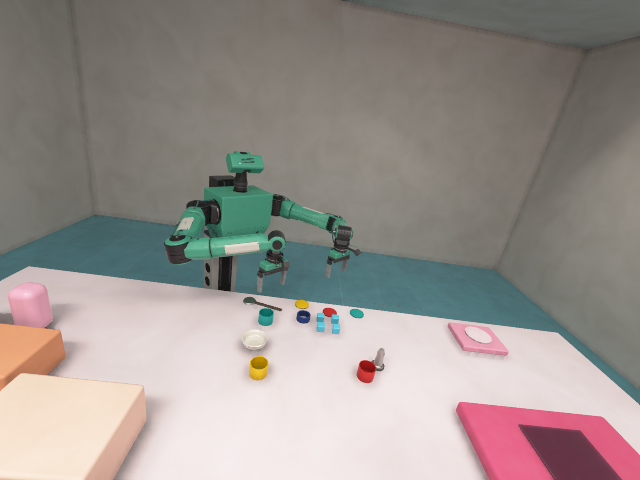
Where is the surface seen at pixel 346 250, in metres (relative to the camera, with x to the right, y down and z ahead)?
(0.126, 0.050, 1.434)

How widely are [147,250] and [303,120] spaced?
247.8 centimetres

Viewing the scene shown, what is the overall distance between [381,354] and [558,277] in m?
3.52

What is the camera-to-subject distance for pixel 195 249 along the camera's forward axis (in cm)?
112.6

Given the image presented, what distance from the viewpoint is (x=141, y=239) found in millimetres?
3777

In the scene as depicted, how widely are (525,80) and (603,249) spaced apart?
2.20 metres

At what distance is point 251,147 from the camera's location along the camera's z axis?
397.0 centimetres

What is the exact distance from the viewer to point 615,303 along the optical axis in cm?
290.1

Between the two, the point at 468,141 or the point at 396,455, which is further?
the point at 468,141

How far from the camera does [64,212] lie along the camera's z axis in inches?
146.21

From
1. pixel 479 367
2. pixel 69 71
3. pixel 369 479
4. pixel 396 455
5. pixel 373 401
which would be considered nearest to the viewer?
pixel 369 479

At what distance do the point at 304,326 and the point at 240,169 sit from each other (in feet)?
2.77

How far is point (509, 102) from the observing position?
381.3 cm

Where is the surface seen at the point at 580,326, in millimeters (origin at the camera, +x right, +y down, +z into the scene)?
(2781, 923, 3214)

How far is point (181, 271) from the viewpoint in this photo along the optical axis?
3.23 m

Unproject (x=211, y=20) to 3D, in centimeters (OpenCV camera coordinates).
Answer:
(-124.2, -251.3, 344.7)

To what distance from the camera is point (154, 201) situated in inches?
166.13

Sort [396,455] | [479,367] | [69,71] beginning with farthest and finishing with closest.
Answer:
[69,71] → [479,367] → [396,455]

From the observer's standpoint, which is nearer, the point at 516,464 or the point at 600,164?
the point at 516,464

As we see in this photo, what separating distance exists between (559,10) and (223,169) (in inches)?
154.69

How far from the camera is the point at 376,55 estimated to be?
3.60 m

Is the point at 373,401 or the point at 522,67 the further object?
the point at 522,67

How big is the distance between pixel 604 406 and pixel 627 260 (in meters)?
2.47
